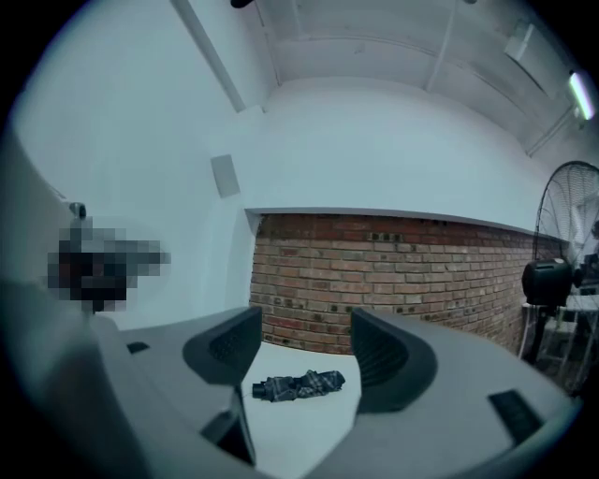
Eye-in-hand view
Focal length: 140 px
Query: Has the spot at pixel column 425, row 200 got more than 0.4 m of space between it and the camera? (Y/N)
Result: Y
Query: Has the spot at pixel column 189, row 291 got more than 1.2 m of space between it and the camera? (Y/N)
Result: N
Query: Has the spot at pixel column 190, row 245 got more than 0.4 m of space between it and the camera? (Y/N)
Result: Y
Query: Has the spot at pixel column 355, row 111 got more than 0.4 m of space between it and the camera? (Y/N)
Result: Y
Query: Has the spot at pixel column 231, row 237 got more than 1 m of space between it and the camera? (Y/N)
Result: N
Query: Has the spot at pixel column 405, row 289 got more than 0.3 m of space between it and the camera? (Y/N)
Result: Y
